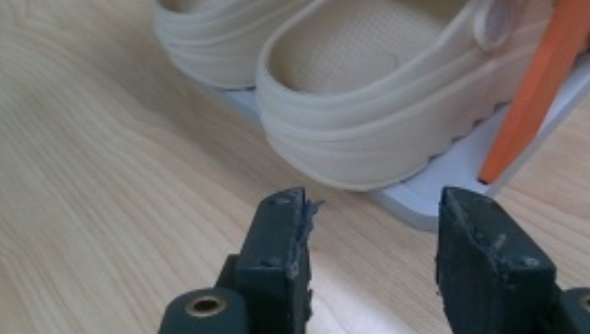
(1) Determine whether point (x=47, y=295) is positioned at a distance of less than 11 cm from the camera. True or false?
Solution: False
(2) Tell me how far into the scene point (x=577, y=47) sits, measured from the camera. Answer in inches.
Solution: About 7.8 in
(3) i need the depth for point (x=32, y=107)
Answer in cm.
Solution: About 35.9 cm
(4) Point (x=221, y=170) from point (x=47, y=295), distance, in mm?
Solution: About 106 mm
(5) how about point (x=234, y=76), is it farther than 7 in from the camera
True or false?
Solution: True
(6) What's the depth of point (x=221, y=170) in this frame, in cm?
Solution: About 27.3 cm
